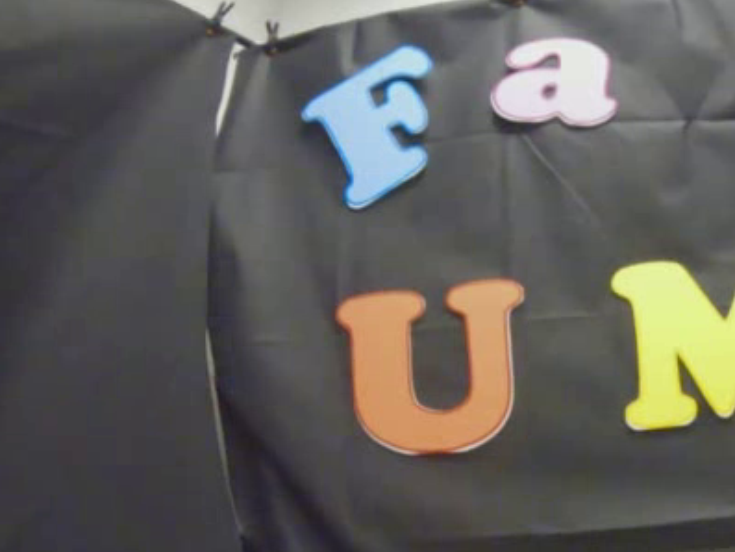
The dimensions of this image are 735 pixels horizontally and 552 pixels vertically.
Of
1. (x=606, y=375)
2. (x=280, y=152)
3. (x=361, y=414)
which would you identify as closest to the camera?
(x=606, y=375)

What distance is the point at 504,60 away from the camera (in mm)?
1092

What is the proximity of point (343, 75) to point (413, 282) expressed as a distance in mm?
541

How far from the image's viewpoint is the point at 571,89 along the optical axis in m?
1.024

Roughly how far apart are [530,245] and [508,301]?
0.374ft

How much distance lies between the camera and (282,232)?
110.2 centimetres

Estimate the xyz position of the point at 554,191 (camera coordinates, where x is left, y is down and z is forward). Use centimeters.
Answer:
(-30.9, -16.9, 97.8)

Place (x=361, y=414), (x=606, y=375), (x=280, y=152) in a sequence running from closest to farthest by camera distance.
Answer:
(x=606, y=375) → (x=361, y=414) → (x=280, y=152)

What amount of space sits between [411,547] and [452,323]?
42.7 cm

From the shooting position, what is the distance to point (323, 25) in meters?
1.377

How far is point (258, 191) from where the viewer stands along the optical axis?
1.133 m

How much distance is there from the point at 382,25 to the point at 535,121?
0.461 metres

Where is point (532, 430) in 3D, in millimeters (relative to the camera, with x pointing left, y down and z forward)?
(-250, 275, 869)

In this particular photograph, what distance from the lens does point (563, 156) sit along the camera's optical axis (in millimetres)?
989

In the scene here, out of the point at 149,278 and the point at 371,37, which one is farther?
the point at 371,37

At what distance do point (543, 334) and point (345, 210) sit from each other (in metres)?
0.448

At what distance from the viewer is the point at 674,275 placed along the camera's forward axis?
868mm

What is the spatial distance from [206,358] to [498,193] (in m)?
0.593

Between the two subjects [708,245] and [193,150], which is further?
[193,150]

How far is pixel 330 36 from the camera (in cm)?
122.7

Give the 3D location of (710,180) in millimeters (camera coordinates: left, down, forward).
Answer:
(-560, -206, 885)

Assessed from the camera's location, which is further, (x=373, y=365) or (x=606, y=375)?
(x=373, y=365)

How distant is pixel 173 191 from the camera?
102.7cm
